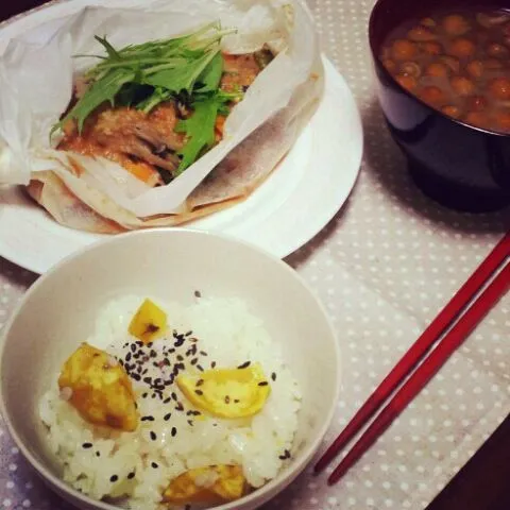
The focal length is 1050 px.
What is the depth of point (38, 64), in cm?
49.6
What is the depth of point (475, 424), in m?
0.42
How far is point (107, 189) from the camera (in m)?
0.47
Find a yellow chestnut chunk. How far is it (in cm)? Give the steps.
Pixel: (227, 391)
Opposite edges: (181, 390), (269, 391)
Apparent size = sqrt((269 - 181)**2 + (391 - 390)**2) = 88 px
Physical size ~ 3.3 cm
Distance from the camera = focal length * physical size / apparent size = 1050 * 3.3 / 88 = 39.4 cm
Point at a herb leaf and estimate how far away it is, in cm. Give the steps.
Pixel: (97, 97)
Opposite edges: (52, 132), (133, 72)
Apparent size = sqrt((133 - 52)**2 + (132 - 72)**2) = 101 px
Physical size ~ 4.7 cm
Distance from the camera = focal length * physical size / apparent size = 1050 * 4.7 / 101 = 48.9 cm
